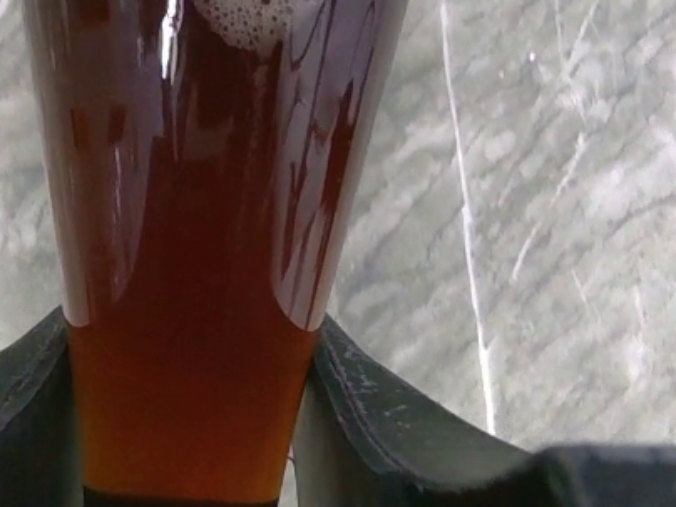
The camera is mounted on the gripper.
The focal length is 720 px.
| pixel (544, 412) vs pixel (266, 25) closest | Pixel (266, 25) |
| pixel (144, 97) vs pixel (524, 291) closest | Pixel (144, 97) |
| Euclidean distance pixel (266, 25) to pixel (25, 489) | 0.059m |
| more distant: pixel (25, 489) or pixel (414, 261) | Pixel (414, 261) |
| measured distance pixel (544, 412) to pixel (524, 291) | 0.040m |
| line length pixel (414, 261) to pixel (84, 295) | 0.121m |
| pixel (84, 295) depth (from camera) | 0.098m |
